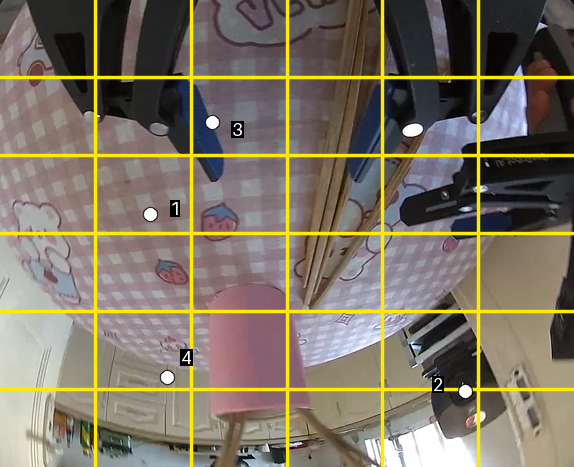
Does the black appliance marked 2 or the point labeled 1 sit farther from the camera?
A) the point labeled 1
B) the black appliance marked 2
B
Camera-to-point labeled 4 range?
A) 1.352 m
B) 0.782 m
A
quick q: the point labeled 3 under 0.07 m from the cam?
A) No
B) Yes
A
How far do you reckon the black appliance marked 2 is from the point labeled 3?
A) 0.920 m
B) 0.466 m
A
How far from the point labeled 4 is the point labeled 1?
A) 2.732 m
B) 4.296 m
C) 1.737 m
C
